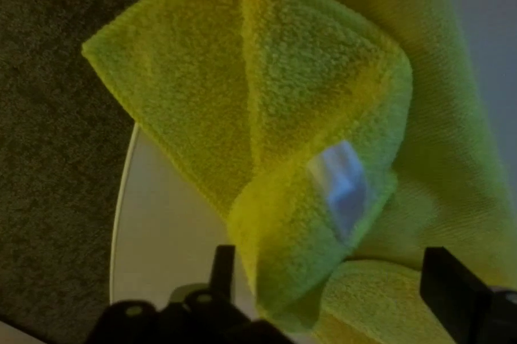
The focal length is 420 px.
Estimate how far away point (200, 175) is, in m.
0.21
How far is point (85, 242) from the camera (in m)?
1.45
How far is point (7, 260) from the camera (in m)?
1.52
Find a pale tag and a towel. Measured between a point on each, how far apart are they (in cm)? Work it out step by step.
Pale tag: at (342, 187), depth ≈ 17.3 cm
Towel: at (320, 85), depth ≈ 17.0 cm
Difference across the image ≈ 4.3 cm
Depth difference = 17.3 − 17.0 = 0.3 cm
Distance = √(difference across the image² + depth difference²) = √(4.3² + 0.3²) = 4.3 cm
